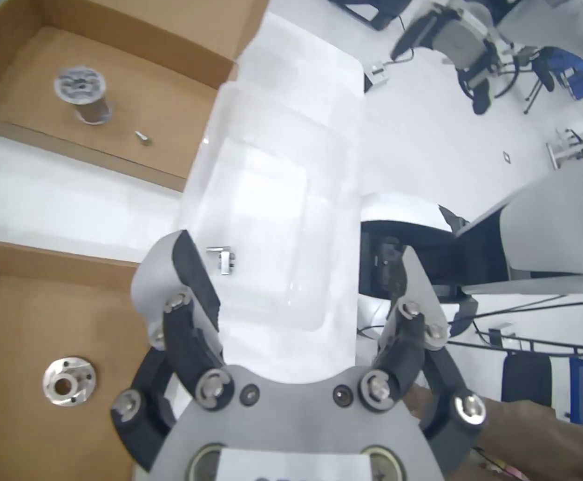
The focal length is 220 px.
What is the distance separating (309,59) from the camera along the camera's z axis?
0.491 meters

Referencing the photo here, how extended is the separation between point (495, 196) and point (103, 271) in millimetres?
2543

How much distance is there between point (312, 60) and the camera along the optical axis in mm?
494

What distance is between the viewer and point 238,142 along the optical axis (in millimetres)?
391

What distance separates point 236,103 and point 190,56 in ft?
0.379

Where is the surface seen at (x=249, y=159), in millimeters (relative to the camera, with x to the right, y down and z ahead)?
(-74, -145, 395)

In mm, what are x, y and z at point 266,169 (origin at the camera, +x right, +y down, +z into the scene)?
(-45, -129, 405)

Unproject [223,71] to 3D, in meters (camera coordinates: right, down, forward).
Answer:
(-0.112, -0.279, 0.355)

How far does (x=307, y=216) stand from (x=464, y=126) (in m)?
2.227

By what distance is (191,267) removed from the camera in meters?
0.098

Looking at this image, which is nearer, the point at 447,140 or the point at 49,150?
the point at 49,150

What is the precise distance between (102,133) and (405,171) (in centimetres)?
157.0

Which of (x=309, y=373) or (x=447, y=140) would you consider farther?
(x=447, y=140)

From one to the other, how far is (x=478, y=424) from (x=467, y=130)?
2501 mm

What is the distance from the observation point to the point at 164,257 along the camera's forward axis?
9.1 cm

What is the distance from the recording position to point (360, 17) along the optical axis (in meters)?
1.546

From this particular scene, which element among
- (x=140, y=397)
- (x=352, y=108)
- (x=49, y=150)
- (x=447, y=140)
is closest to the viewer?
(x=140, y=397)

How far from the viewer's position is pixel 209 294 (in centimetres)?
10.0

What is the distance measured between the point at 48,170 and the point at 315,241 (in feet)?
1.336

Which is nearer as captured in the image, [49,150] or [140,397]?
[140,397]

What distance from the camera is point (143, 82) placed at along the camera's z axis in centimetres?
34.6

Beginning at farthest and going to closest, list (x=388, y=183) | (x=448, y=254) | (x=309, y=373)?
(x=388, y=183) > (x=448, y=254) > (x=309, y=373)

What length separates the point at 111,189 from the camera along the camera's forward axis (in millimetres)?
298
